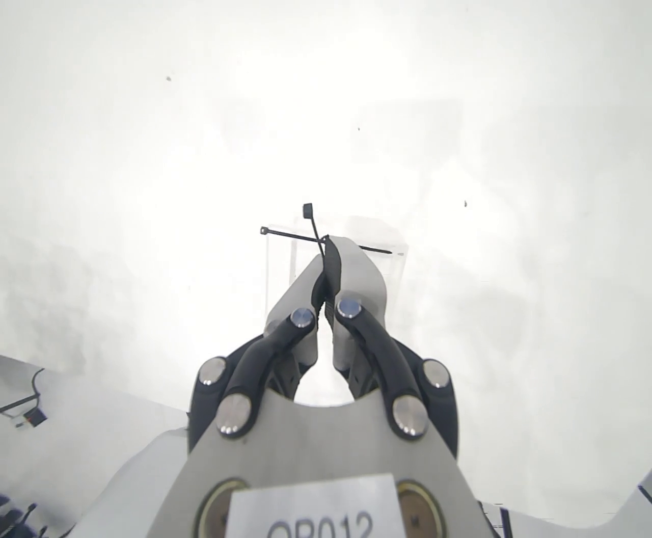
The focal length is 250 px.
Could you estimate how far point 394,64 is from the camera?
146mm

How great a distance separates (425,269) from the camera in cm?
18.2

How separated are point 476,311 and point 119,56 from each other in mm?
349

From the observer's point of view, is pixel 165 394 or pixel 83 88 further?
pixel 165 394

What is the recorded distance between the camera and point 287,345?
65 millimetres

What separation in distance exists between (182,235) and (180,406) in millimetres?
233

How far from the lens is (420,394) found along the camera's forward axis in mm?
66

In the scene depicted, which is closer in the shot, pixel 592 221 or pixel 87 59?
pixel 592 221

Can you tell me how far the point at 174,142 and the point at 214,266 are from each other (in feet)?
0.36

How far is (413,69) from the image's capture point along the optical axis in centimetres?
14.5

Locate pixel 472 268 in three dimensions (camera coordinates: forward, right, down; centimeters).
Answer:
(17.5, 10.9, 0.7)

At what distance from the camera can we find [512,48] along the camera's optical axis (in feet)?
0.44

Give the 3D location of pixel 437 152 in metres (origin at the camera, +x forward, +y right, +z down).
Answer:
(0.157, 0.074, -0.073)

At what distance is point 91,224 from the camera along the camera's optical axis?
235 mm

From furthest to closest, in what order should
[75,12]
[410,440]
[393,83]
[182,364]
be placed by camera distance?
[182,364]
[75,12]
[393,83]
[410,440]

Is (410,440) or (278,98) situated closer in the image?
(410,440)

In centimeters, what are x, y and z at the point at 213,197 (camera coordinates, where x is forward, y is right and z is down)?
(19.9, -10.1, -5.4)

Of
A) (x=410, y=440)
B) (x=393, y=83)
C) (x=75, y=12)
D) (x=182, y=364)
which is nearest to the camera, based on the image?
(x=410, y=440)

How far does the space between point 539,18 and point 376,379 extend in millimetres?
208

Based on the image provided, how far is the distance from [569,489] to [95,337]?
21.42 inches

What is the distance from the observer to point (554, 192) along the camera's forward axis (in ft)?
0.49

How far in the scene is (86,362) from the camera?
30.8cm

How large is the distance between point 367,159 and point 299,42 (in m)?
0.09
